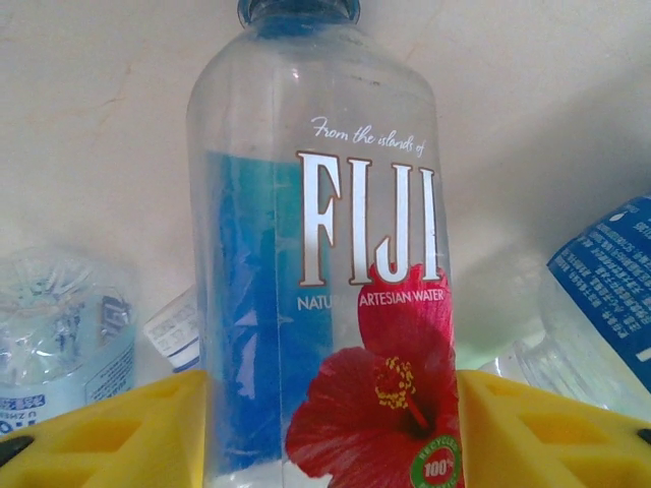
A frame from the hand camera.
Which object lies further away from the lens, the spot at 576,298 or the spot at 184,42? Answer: The spot at 184,42.
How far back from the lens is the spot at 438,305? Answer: 7.8 centimetres.
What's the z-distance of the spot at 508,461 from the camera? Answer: 6.6 centimetres.
